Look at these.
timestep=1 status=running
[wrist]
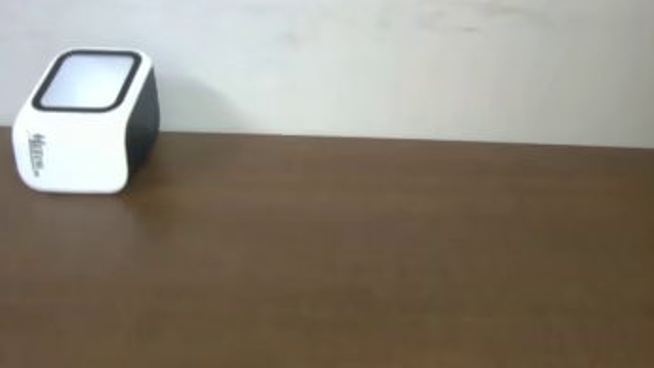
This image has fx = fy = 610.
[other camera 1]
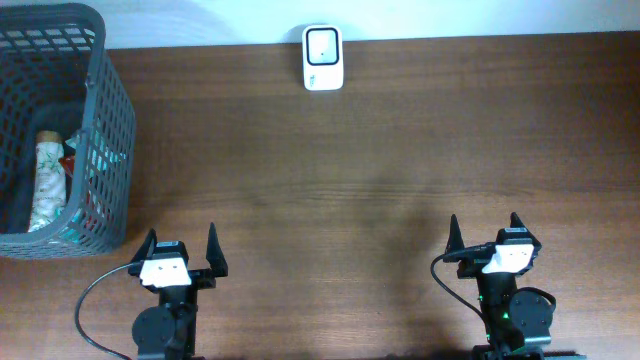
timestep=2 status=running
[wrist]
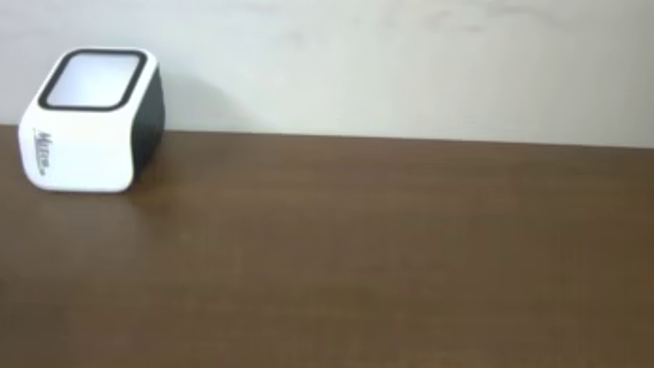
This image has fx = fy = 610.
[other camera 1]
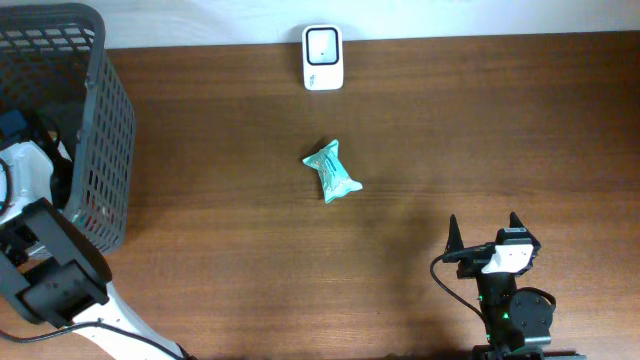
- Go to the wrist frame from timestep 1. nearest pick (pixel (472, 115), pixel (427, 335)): pixel (427, 335)
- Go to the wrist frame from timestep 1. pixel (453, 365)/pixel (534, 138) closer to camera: pixel (453, 365)
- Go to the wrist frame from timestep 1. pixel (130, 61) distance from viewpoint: 56.9 centimetres
